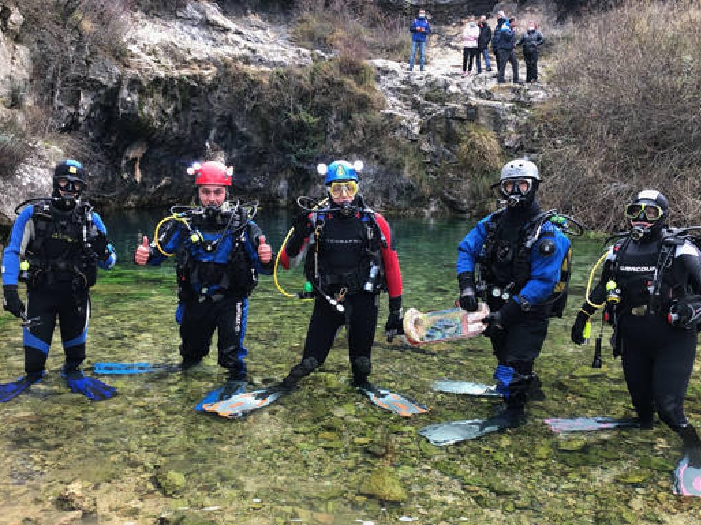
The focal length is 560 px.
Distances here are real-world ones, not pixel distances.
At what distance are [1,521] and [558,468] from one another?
11.6 feet

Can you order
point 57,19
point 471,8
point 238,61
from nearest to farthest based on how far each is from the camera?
point 57,19 < point 238,61 < point 471,8

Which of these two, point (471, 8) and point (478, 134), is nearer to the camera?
point (478, 134)

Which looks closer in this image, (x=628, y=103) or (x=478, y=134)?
(x=628, y=103)

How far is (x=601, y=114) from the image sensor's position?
1862cm

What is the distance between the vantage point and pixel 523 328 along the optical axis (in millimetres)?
4619

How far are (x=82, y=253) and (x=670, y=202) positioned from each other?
1670cm

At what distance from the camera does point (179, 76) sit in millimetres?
19399

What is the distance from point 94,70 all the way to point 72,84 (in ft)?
2.67

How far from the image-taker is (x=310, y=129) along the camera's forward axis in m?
22.8

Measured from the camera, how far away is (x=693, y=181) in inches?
641

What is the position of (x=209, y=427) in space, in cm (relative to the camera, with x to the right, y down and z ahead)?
(-114, 133, 451)

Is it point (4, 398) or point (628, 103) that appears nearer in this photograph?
point (4, 398)

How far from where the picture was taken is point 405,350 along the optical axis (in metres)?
6.89

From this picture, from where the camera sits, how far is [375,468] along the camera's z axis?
3961 millimetres

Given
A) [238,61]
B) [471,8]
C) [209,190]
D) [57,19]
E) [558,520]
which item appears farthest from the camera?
[471,8]

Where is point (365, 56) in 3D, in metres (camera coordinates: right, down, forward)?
(0.67, -9.25, 25.15)

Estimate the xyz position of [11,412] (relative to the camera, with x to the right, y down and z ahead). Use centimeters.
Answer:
(-277, 123, 456)

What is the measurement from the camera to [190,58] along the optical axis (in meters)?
20.1

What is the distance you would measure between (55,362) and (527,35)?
21664mm

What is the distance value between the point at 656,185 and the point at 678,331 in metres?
14.9

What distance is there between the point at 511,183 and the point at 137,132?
57.8ft

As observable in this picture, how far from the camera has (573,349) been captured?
6916 millimetres
